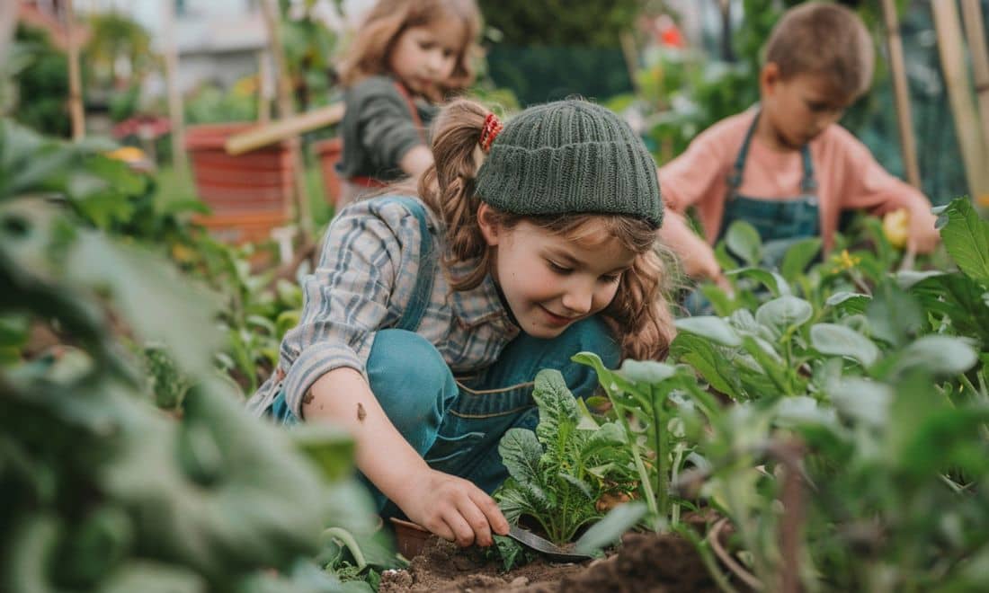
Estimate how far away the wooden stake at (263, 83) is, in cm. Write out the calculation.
Opposite edges: (264, 51), (264, 122)
Actual size ~ 37.3 cm
Size in pixels = 122 - 51 = 71 px
Focal length ~ 1030 px
Depth = focal length * actual size / size in pixels = 1030 * 37.3 / 71 = 541.1 cm
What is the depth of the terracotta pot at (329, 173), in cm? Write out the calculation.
Opposite edges: (323, 139), (334, 207)
Actual size ~ 31.2 cm
Size in pixels = sqrt((334 - 323)**2 + (207 - 139)**2) = 69 px
Depth = focal length * actual size / size in pixels = 1030 * 31.2 / 69 = 465.7 cm
